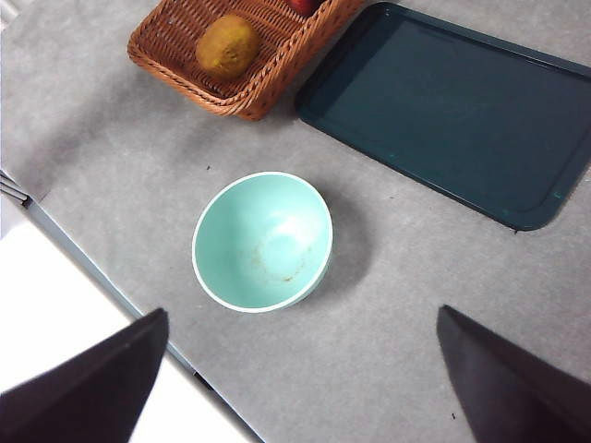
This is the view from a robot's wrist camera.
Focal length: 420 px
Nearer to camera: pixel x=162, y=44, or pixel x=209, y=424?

Pixel x=209, y=424.

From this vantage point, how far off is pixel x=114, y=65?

55.2 centimetres.

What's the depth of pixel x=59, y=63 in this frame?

58.6 centimetres.

